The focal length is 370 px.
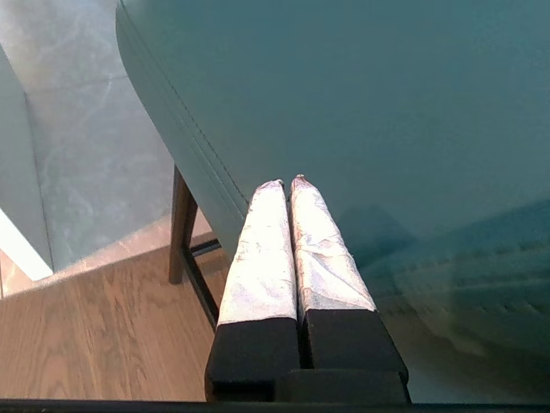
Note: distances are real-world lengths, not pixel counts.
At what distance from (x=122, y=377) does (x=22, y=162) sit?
0.51m

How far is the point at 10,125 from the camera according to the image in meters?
0.78

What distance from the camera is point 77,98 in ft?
3.54

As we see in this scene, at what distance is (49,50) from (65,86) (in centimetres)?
20.6

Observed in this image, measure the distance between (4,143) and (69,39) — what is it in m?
0.73

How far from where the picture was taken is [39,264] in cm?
71.0

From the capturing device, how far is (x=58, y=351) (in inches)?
26.83

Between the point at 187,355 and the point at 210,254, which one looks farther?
the point at 210,254

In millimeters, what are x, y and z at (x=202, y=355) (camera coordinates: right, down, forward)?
(-143, 291, 720)

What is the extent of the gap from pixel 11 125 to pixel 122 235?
13.38 inches

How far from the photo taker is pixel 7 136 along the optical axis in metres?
0.74

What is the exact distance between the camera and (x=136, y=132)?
1.03 metres

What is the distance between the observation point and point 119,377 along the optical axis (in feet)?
2.21

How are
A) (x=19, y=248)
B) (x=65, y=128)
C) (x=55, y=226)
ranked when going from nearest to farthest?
(x=19, y=248)
(x=55, y=226)
(x=65, y=128)

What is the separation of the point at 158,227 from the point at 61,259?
21.9cm

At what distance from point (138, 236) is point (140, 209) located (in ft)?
0.24

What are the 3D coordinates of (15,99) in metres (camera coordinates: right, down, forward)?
(-0.662, -0.273, 0.911)

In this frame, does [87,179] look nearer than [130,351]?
No

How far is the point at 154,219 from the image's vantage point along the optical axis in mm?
879

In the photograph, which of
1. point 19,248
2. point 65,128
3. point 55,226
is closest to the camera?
point 19,248

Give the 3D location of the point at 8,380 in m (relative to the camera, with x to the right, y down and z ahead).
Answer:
(-0.484, 0.315, 0.641)

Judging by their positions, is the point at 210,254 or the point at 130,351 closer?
the point at 130,351

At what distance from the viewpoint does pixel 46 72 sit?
3.708 ft
